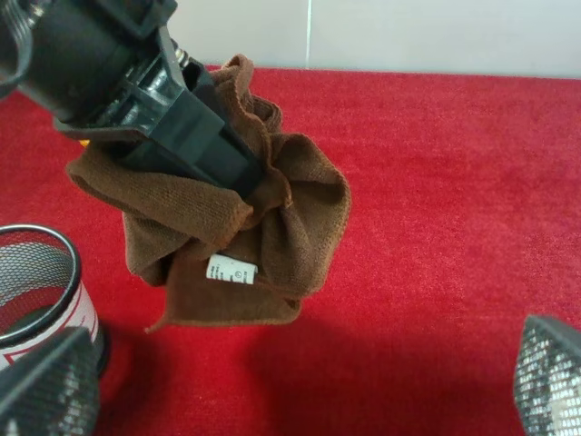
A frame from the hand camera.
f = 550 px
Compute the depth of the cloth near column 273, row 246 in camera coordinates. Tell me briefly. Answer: Approximately 266 millimeters.
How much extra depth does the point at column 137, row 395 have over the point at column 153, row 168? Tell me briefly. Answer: Looks like 158 millimeters.
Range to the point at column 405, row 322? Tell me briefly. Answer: 436 millimeters.
